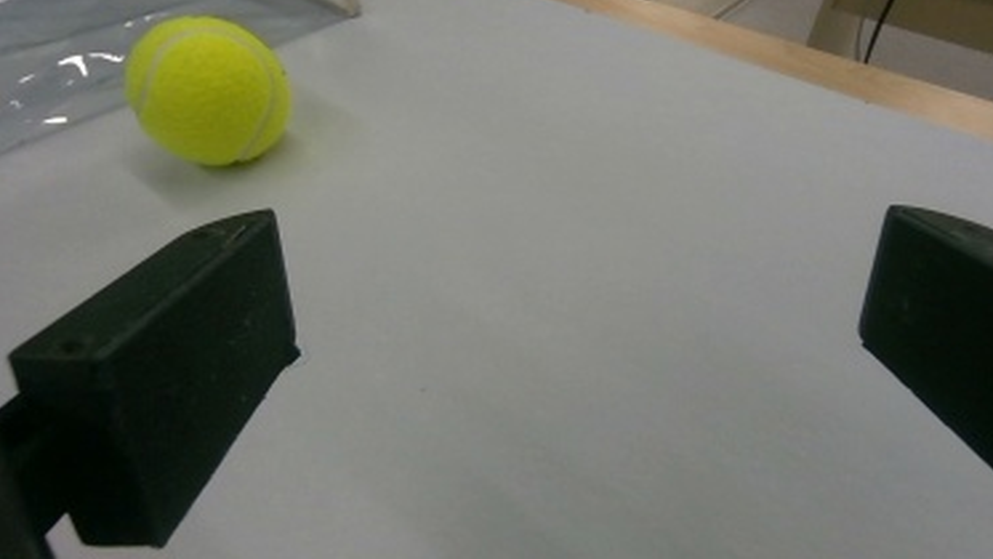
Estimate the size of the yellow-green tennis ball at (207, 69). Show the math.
True span ≈ 6.3 cm
Opposite edges: (207, 17), (207, 163)
Span in pixels = 163 - 17 = 146 px
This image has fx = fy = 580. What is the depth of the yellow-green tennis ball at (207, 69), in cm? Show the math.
Distance from the camera = focal length * true span / span in pixels = 580 * 6.3 / 146 = 25.0 cm
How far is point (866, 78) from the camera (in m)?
0.411
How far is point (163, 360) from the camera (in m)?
0.062
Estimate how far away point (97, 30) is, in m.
0.376
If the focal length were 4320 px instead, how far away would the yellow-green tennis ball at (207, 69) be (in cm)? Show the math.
Distance from the camera = focal length * true span / span in pixels = 4320 * 6.3 / 146 = 186.4 cm
